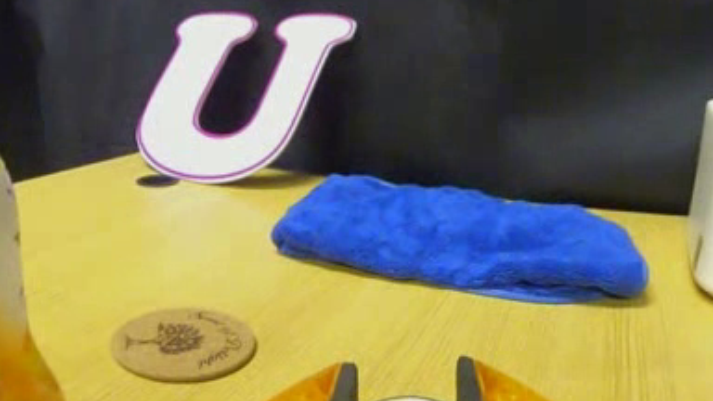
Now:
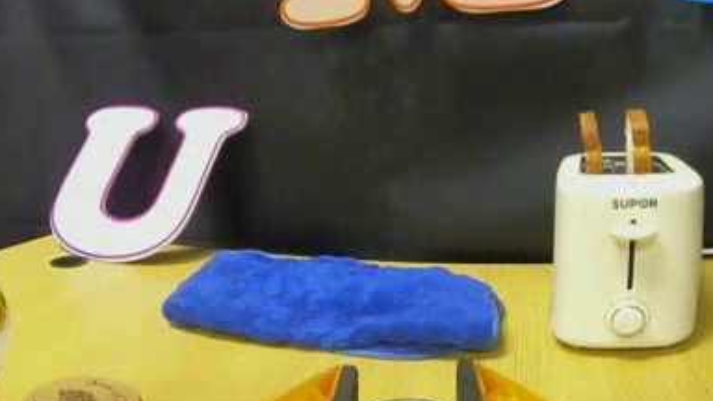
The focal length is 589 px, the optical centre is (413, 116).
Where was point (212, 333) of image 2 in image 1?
[331, 263]
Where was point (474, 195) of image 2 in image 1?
[603, 136]
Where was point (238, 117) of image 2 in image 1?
[346, 27]
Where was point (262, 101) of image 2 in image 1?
[376, 17]
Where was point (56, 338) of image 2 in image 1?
[145, 267]
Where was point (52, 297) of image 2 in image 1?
[137, 221]
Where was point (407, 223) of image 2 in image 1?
[525, 162]
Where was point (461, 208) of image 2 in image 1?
[587, 149]
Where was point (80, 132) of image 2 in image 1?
[171, 40]
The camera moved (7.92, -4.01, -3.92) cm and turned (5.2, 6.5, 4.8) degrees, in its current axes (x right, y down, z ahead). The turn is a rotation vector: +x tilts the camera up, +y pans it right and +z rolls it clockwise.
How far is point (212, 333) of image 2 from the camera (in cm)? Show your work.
Match in image 1: (331, 263)
Lens distortion: too large to triangulate
Depth by eye ≈ 53.8 cm
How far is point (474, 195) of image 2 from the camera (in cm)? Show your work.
Match in image 1: (603, 136)
Lens distortion: too large to triangulate
Depth by eye ≈ 78.9 cm
